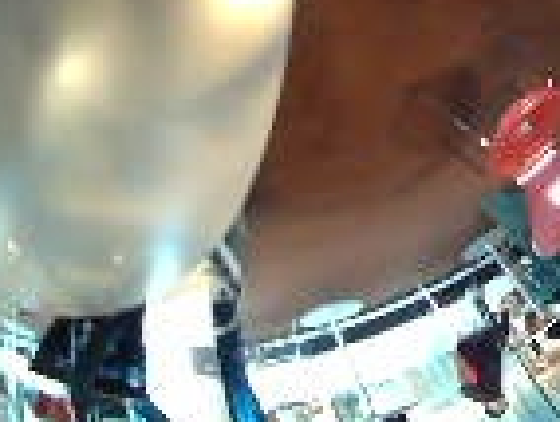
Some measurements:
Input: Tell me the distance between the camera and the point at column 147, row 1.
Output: 0.13 m
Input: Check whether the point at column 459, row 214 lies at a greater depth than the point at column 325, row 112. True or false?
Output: true
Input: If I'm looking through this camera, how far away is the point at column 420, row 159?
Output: 1.47 m
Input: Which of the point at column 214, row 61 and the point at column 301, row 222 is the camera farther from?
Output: the point at column 301, row 222
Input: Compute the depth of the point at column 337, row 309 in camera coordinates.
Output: 3.06 m
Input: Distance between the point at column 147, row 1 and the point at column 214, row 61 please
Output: 0.05 m
